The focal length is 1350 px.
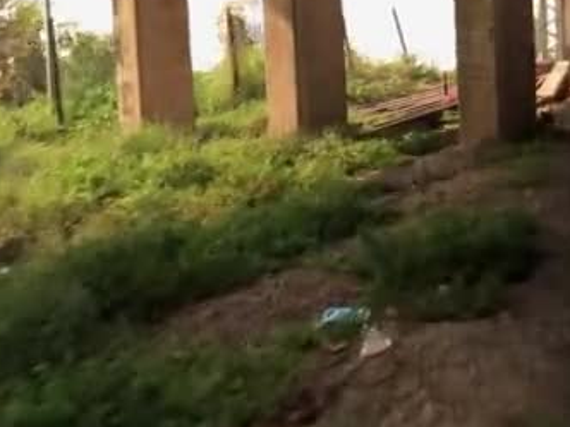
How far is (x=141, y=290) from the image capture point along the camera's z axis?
25.1 ft

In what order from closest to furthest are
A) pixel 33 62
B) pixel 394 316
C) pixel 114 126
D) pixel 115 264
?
pixel 394 316
pixel 115 264
pixel 114 126
pixel 33 62

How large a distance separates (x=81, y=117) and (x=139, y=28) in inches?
174

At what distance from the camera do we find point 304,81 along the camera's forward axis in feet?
47.5

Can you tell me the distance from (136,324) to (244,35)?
15.8 meters

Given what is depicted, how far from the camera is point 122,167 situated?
13202 millimetres

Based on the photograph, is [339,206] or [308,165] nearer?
[339,206]

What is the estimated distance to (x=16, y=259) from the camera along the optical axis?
11110 mm

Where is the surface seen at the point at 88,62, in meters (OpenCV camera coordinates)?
(-3.42, -2.63, 23.46)

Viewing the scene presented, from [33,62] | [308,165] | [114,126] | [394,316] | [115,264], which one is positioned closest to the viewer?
[394,316]

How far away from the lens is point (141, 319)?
7.49 metres

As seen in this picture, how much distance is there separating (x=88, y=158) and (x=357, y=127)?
3070 mm

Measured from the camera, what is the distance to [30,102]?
21.4 metres

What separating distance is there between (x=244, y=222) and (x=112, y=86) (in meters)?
12.6

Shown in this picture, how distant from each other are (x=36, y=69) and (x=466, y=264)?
1695 centimetres

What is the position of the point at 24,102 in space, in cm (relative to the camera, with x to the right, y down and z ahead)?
(-426, -183, 2210)

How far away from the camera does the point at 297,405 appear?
18.5 feet

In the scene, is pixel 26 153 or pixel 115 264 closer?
pixel 115 264

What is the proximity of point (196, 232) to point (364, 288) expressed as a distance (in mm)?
2185

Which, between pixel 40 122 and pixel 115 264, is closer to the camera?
pixel 115 264

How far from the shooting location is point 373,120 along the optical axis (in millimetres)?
15758

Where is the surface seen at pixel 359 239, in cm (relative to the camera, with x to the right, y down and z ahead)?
(45, 15, 809)

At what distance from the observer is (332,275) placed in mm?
7702
